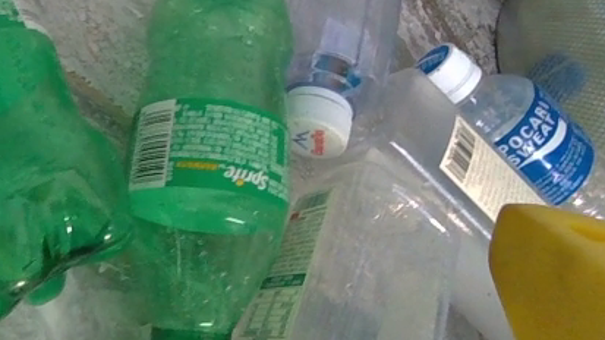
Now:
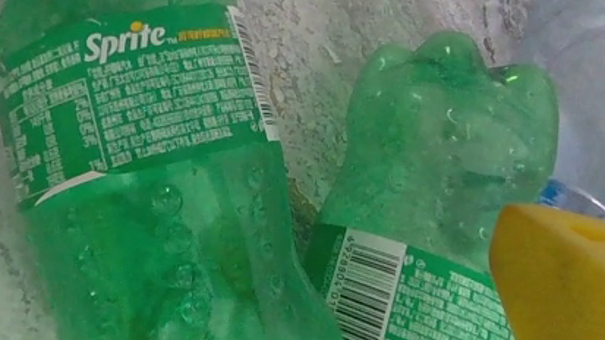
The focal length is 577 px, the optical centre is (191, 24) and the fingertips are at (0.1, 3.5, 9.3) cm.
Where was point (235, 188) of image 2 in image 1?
[0, 53]
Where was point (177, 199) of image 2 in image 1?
out of view
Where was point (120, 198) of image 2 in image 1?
out of view
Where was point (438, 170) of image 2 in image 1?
[192, 46]
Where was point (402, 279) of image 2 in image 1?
[175, 121]
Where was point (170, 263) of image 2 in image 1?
out of view
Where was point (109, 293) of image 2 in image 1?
out of view
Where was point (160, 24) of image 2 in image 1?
out of view
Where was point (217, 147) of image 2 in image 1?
out of view
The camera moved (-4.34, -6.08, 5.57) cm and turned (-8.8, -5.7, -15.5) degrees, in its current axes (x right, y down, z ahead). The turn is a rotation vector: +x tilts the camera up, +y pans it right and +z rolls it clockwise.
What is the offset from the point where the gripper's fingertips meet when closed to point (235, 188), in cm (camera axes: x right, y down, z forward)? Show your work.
In image 1: (0, 53)
Lens distortion: small
Without the rotation = (0, 53) rotated by (8.8, 5.7, 15.5) degrees = (71, -78)
Disparity in y = -78 - 188 = -266 px
Pixels from centre = -78 - 24 = -102 px
Depth = (focal length * move down - pixels from centre * move ahead) / disparity = (577 * (-6.08) - (-102) * 5.57) / (-266) = (-3508.16 - (-568.14)) / (-266) = -2940.02 / (-266) = 11.1 cm
Right of the camera = (x - centre x) * depth / focal length = (235 - 191) * 11.1 / 577 = 0.8 cm
Down from the camera = (y - centre y) * depth / focal length = (188 - 24) * 11.1 / 577 = 3.2 cm
Offset = (right, down, depth) - fingertips = (0.8, 3.2, 11.1) - (0.1, 3.5, 9.3) = (0.7, -0.3, 1.8) cm
Between the fingers? no
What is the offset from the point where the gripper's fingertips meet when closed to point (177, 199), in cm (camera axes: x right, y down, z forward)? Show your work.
In image 1: out of view, so can't triangulate
Depth by eye ~ 10.7 cm
Right of the camera = (x - centre x) * depth / focal length = (177 - 191) * 10.7 / 577 = -0.3 cm
Down from the camera = (y - centre y) * depth / focal length = (199 - 24) * 10.7 / 577 = 3.2 cm
Offset = (right, down, depth) - fingertips = (-0.3, 3.2, 10.7) - (0.1, 3.5, 9.3) = (-0.4, -0.3, 1.4) cm
Between the fingers? maybe
